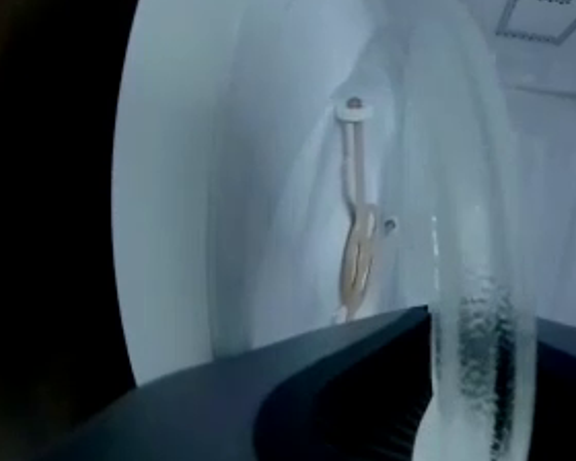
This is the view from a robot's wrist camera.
Given the surface at x=556, y=202 and the surface at x=358, y=250, the farther one from the lens is the surface at x=556, y=202.
Between the surface at x=570, y=204 and the surface at x=358, y=272, the one that comes first in depth is the surface at x=358, y=272.
Of the surface at x=241, y=363 and the surface at x=529, y=87, the lower depth value goes to the surface at x=241, y=363.
Judging by eye, the surface at x=332, y=340 is ninety-one millimetres from the camera.
The segment joining the surface at x=570, y=204 and the surface at x=358, y=250 has a length of two hundred thirty-five millimetres.
